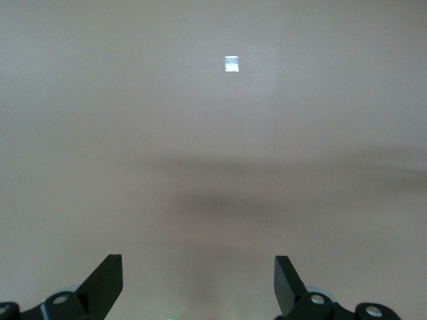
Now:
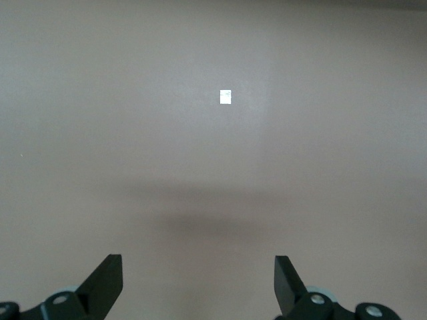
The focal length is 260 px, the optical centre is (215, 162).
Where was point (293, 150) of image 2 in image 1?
[306, 121]
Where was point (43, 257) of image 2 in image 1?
[60, 227]
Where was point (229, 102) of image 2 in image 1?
[235, 69]
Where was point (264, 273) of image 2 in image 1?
[273, 248]
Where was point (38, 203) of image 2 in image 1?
[52, 176]
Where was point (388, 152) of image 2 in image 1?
[415, 122]
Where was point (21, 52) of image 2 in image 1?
[23, 23]
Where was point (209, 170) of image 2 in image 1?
[215, 143]
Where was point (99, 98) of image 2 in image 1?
[102, 69]
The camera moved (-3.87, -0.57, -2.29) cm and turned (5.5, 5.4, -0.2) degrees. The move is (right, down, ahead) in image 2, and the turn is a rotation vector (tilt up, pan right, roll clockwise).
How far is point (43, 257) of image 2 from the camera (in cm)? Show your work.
Same point in image 1: (60, 227)
Lens distortion: small
Corrected for the turn = (60, 227) rotated by (-5.5, -5.4, 0.2) degrees = (19, 259)
Disparity in x = 19 − 43 = -24 px
Pixels from centre = 19 − 215 = -196 px
Depth = (focal length × move right − pixels from centre × move ahead) ÷ disparity = (260 × (-3.87) − (-196) × (-2.29)) ÷ (-24) = (-1006.2 − 448.84) ÷ (-24) = -1455.04 ÷ (-24) = 60.6 cm
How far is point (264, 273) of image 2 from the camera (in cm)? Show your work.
Same point in image 1: (273, 248)
Lens distortion: small
Corrected for the turn = (273, 248) rotated by (-5.5, -5.4, 0.2) degrees = (249, 275)
Disparity in x = 249 − 264 = -15 px
Pixels from centre = 249 − 215 = 34 px
Depth = (focal length × move right − pixels from centre × move ahead) ÷ disparity = (260 × (-3.87) − 34 × (-2.29)) ÷ (-15) = (-1006.2 − (-77.86)) ÷ (-15) = -928.34 ÷ (-15) = 61.9 cm
